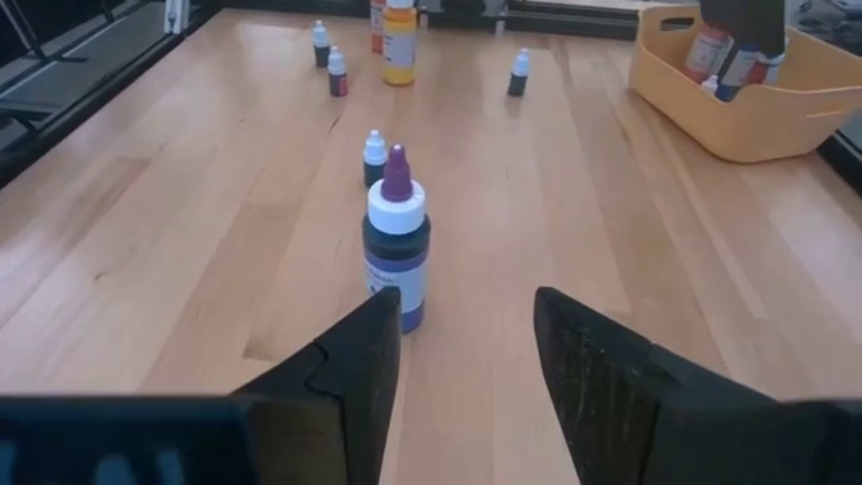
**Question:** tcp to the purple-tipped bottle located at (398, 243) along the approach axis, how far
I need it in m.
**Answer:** Approx. 0.097 m.

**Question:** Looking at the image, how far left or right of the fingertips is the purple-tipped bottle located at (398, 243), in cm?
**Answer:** 2.6 cm left.

